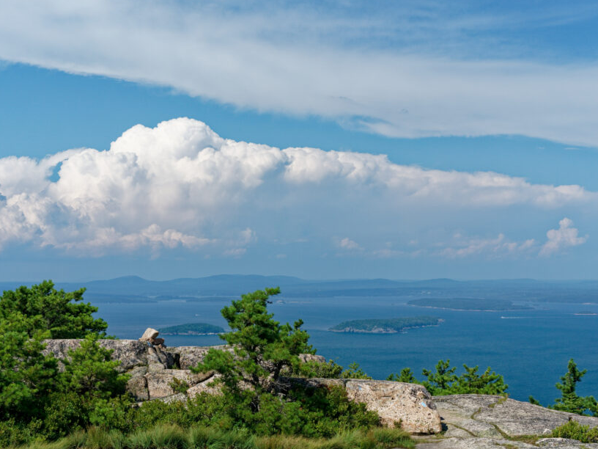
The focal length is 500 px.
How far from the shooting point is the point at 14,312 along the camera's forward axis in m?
21.1

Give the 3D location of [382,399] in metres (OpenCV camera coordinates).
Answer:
(2.84, 6.02, 17.12)

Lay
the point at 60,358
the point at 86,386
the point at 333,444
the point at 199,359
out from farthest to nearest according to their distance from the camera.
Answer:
the point at 199,359 > the point at 60,358 > the point at 86,386 > the point at 333,444

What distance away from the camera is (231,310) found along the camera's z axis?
645 inches

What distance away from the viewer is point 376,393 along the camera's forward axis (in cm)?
1732

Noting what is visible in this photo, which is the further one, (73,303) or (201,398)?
(73,303)

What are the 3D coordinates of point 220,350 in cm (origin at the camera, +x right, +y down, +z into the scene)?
(-265, 428, 1674)

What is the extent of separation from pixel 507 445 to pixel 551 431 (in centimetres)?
343

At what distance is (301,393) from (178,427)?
4327mm

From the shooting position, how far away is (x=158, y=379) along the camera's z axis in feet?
56.3

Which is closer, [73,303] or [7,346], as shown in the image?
[7,346]

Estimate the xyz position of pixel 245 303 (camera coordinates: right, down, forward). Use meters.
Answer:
(-1.75, 2.57, 16.05)

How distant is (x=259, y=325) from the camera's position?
15.8m

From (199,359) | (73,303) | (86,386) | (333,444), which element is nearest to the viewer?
(333,444)

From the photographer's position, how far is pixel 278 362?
50.8 feet

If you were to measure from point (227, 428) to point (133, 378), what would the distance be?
5.12 m

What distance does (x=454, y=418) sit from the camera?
1758 centimetres

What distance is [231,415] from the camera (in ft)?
47.4

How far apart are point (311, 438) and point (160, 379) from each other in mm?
6210

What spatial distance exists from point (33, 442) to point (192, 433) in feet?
12.5

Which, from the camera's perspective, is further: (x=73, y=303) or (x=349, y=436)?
(x=73, y=303)

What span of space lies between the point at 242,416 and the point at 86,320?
511 inches

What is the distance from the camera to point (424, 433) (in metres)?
15.7
